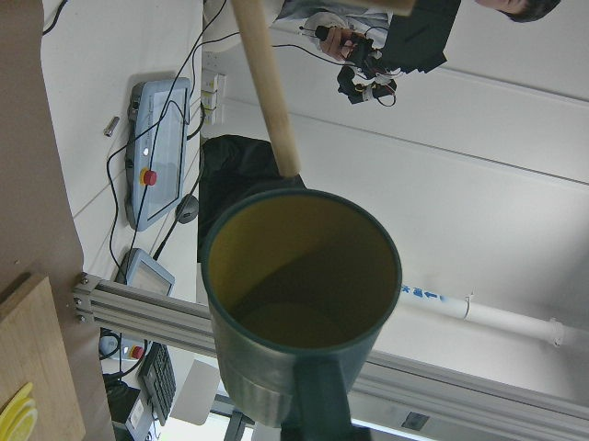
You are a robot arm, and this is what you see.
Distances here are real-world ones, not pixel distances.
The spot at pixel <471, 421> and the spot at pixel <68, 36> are 70.7 cm apart.
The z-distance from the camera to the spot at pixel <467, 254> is 270.0 cm.
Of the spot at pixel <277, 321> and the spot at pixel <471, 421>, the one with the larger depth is the spot at pixel <471, 421>.
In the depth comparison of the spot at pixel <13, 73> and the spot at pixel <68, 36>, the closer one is the spot at pixel <13, 73>.
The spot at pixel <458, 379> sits 50.5 cm from the camera.
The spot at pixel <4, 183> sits 37.8 cm from the camera.
